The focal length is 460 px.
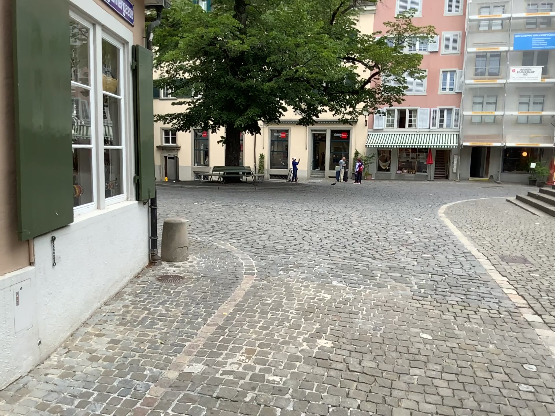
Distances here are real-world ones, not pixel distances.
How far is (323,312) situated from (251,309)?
646mm

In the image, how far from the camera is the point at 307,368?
10.0ft

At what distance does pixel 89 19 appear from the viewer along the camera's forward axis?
349 cm

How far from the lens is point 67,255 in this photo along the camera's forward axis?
10.4 feet

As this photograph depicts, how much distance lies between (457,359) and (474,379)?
0.94 ft

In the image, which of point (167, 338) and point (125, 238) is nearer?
point (167, 338)

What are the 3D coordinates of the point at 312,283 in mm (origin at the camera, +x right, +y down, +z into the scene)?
(421, 813, 4953)

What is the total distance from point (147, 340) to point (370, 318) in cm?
192

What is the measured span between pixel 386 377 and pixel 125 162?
304 cm

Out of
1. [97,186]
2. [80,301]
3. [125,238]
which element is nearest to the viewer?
[80,301]

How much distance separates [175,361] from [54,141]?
160 centimetres

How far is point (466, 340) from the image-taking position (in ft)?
12.1

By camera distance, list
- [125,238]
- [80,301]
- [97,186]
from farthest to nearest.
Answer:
[125,238] > [97,186] > [80,301]

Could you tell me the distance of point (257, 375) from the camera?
2930 millimetres

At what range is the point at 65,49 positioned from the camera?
289cm

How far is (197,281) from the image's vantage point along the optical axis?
15.5ft

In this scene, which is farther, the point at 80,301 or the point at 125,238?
the point at 125,238

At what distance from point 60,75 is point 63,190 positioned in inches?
28.8

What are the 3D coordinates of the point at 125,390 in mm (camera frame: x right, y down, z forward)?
(-845, 1044, 2645)

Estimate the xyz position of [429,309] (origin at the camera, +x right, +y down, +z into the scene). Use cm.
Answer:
(149, 97, 438)

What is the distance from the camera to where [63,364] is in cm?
286

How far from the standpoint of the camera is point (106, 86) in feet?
13.0
